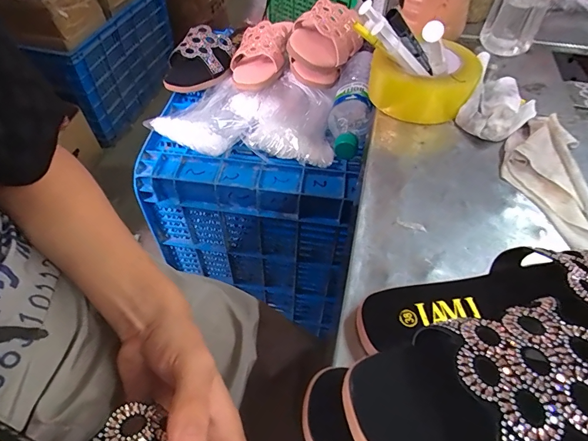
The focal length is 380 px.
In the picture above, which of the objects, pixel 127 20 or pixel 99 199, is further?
pixel 127 20

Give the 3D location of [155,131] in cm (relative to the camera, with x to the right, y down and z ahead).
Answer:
(-20.9, -13.4, 57.0)

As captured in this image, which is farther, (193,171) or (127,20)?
(127,20)

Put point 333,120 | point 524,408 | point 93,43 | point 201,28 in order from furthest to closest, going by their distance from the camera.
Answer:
point 93,43 > point 201,28 > point 333,120 > point 524,408

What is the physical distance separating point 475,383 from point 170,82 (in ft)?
2.043

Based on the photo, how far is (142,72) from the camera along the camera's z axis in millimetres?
1628

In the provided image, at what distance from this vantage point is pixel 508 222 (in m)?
0.343

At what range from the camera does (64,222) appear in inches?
12.75

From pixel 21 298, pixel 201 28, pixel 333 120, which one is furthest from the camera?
pixel 201 28

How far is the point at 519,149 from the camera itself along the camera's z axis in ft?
1.245

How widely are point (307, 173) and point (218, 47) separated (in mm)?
291

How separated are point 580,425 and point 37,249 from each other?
1.313 feet

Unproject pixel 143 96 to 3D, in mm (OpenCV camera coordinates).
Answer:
(-688, -567, 1733)

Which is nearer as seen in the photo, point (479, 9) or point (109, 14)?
point (479, 9)

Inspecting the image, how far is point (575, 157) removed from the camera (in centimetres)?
40.0

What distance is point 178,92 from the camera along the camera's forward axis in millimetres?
638

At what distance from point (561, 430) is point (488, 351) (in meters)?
0.040

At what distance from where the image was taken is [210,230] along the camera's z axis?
0.607 metres

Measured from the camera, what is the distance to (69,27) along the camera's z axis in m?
1.281

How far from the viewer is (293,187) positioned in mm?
529

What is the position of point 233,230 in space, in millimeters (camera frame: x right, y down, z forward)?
(-95, 15, 599)

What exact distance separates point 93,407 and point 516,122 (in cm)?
48.6

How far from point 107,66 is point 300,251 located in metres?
1.302
